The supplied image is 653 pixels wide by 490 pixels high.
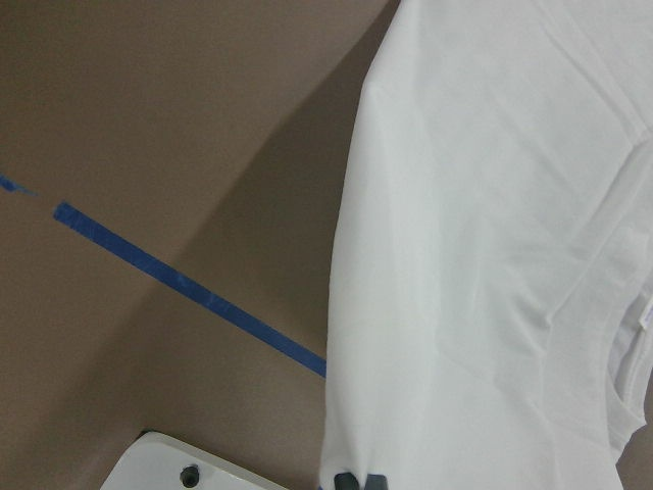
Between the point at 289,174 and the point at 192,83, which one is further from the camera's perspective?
the point at 289,174

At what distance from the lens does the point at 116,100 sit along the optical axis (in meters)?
0.257

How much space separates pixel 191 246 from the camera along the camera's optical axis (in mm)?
278

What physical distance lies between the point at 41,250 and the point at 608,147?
15.52 inches

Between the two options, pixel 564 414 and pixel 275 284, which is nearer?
pixel 275 284

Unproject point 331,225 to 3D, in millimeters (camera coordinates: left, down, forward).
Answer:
(-3, -14, 302)

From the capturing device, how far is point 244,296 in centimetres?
28.9

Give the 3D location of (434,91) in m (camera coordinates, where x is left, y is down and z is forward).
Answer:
(-0.070, -0.102, 0.309)

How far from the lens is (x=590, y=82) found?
1.153ft

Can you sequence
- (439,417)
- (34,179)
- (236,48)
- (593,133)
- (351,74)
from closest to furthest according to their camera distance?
(34,179) → (236,48) → (351,74) → (439,417) → (593,133)

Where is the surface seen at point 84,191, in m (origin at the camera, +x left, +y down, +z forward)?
(0.132, -0.031, 0.257)

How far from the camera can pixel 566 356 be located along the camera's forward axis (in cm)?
37.4

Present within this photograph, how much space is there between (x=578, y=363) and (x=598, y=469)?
9.5 cm

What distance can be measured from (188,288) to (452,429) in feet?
0.664

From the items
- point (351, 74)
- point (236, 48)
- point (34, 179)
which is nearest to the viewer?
point (34, 179)

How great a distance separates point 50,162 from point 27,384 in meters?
0.120

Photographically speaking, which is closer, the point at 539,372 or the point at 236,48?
the point at 236,48

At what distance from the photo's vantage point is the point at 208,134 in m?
0.274

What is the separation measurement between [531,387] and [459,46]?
25.1cm

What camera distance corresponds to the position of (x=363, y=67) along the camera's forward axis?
0.298m

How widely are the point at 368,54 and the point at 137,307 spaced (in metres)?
0.207

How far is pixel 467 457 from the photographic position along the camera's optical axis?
0.332 meters

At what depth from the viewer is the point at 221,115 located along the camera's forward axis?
0.275 meters
